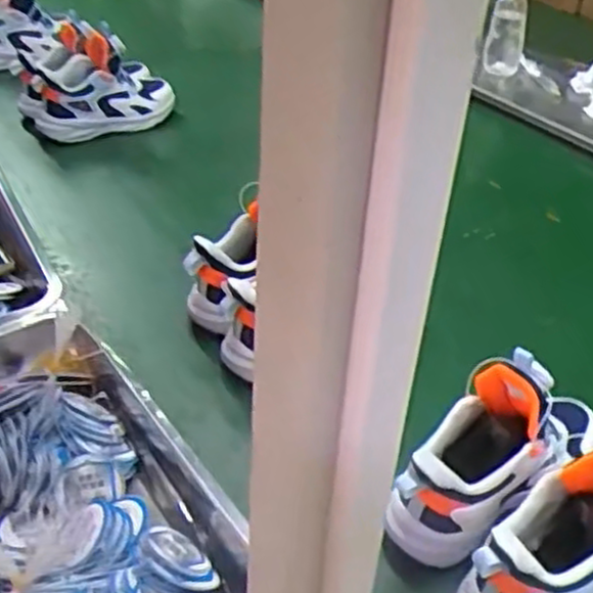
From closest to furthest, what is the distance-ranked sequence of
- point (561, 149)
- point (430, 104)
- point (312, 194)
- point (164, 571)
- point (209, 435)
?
1. point (430, 104)
2. point (312, 194)
3. point (164, 571)
4. point (209, 435)
5. point (561, 149)

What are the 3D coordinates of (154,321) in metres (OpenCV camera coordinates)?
(-0.151, 0.026, 0.823)

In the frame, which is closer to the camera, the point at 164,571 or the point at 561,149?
the point at 164,571

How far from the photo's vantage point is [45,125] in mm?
1063

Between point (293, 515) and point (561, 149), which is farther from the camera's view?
point (561, 149)

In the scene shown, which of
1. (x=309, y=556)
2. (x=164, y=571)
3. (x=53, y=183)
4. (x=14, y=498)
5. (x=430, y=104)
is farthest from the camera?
(x=53, y=183)

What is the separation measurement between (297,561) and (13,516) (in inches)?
9.02

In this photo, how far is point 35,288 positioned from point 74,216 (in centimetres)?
27.1

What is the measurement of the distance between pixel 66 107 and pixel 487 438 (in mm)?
736

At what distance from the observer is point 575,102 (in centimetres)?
126.6

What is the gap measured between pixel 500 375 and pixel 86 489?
31.5cm

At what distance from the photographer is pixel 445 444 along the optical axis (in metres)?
0.600

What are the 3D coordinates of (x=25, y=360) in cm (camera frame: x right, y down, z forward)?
(-22.9, 5.4, 65.7)

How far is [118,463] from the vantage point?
22.54 inches

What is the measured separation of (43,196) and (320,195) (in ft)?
2.644

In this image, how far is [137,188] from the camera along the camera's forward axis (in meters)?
1.024

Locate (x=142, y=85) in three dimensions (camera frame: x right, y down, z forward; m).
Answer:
(-0.221, -0.303, 1.102)

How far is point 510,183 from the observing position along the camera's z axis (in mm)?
1105

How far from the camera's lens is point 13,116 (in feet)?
3.556

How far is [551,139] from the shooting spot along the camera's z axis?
121.7cm

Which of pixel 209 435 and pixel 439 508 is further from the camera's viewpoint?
pixel 209 435

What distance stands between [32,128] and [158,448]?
0.646 m

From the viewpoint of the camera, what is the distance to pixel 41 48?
123.0 cm
